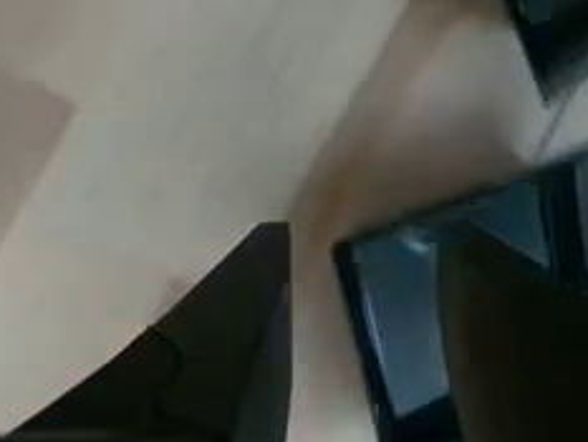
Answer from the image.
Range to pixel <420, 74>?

Roughly 158 mm from the viewpoint.

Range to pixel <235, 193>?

Roughly 153 mm from the viewpoint.

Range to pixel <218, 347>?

Roughly 72 mm from the viewpoint.

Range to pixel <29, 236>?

Roughly 145 mm from the viewpoint.

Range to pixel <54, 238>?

Roughly 146 mm from the viewpoint.

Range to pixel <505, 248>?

Roughly 98 mm from the viewpoint.

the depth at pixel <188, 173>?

The depth is 149 mm.

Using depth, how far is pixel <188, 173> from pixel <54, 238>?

I get 26 mm.

